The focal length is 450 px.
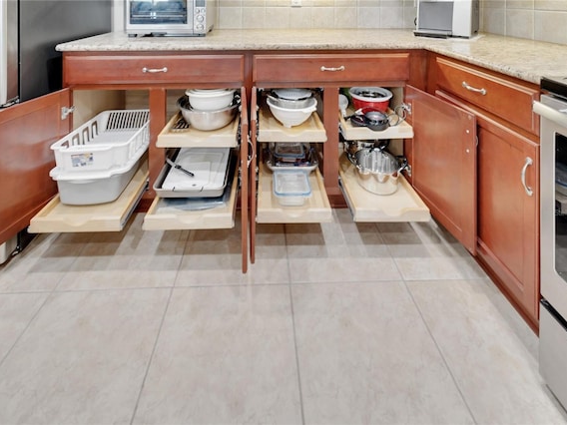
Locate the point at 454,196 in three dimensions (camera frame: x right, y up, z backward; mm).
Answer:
(665, 64, -1761)

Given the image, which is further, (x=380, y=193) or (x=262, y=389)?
(x=380, y=193)

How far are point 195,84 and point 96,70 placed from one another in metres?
0.44

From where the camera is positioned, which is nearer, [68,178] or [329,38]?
[68,178]

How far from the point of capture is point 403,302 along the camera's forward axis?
1644 mm

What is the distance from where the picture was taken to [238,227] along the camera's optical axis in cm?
225

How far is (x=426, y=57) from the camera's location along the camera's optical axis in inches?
82.0

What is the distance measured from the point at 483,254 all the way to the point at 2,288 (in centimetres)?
183

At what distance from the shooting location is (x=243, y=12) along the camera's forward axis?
8.88 ft

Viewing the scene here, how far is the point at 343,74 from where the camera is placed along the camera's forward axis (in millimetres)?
2054

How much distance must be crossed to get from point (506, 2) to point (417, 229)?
1.26 m

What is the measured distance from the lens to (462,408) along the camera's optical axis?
1.18 meters

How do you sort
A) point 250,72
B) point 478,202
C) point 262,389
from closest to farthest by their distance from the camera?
point 262,389
point 478,202
point 250,72

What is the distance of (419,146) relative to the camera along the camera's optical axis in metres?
2.04

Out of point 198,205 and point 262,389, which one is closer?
point 262,389

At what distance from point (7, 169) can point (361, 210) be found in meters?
1.41

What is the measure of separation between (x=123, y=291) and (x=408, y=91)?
153cm

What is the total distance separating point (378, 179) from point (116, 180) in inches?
47.6

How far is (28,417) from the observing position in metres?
1.12

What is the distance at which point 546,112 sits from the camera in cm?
115

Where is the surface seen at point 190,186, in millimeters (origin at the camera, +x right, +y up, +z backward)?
(-411, 116, -1960)

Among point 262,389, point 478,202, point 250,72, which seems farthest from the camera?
point 250,72

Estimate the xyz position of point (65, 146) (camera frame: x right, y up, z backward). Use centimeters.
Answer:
(-98, 30, -199)
